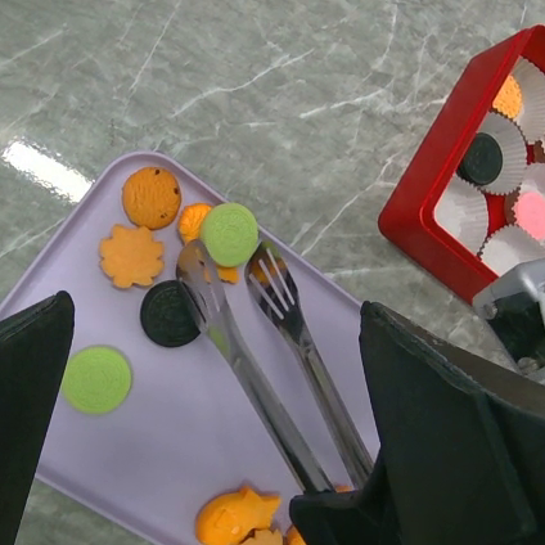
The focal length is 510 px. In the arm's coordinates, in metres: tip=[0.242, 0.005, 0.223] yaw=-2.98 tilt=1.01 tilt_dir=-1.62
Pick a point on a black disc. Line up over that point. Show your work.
Black disc: pixel (166, 320)
Going straight down, the gripper lands at: (129, 300)
Gap right in the picture: about 0.024 m
Gap up in the picture: about -0.013 m
Picture right, in the arm's axes = (cos(yaw), sin(yaw)) = (cos(-2.98), sin(-2.98)) = (-0.987, -0.161)
Picture up, in the arm's axes = (-sin(yaw), cos(yaw)) = (0.161, -0.987)
Move = gap right * picture right + gap up * picture up = 0.024 * (-0.987, -0.161) + (-0.013) * (0.161, -0.987) = (-0.026, 0.009) m
Target = tip + move = (0.242, 0.005) + (-0.026, 0.009) = (0.216, 0.014) m
Length of the move = sqrt((-0.026)^2 + 0.009^2) = 0.028 m
Lined up to begin with (within 0.02 m)? 0.028 >= 0.02, so no
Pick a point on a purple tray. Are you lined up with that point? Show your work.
Purple tray: pixel (187, 438)
Going straight down, the gripper lands at: (129, 300)
Gap right in the picture: about 0.043 m
Gap up in the picture: about -0.096 m
Picture right, in the arm's axes = (cos(yaw), sin(yaw)) = (cos(-2.98), sin(-2.98)) = (-0.987, -0.161)
Picture up, in the arm's axes = (-sin(yaw), cos(yaw)) = (0.161, -0.987)
Move = gap right * picture right + gap up * picture up = 0.043 * (-0.987, -0.161) + (-0.096) * (0.161, -0.987) = (-0.058, 0.088) m
Target = tip + move = (0.242, 0.005) + (-0.058, 0.088) = (0.184, 0.093) m
Length of the move = sqrt((-0.058)^2 + 0.088^2) = 0.105 m
Lined up (within 0.02 m)? 0.105 >= 0.02, so no
